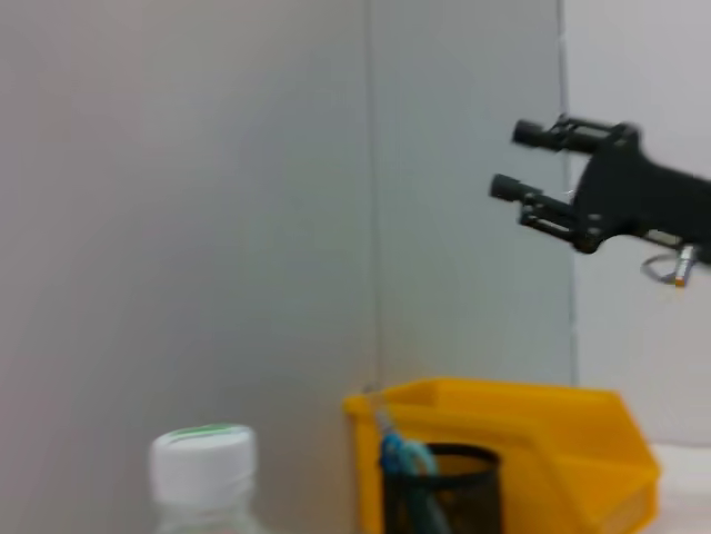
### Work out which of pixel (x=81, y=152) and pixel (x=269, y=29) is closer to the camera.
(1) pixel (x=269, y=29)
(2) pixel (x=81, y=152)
2

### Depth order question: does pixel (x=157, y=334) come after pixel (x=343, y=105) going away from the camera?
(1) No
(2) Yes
1

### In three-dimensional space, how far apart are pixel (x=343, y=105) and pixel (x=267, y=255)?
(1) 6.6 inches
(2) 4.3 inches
1

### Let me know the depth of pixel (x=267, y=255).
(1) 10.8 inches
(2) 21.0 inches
2

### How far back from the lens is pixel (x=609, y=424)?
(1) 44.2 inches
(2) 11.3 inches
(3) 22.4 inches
3

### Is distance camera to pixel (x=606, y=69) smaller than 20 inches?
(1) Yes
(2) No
2

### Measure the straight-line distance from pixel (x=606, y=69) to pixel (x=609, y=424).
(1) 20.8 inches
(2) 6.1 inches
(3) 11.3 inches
1

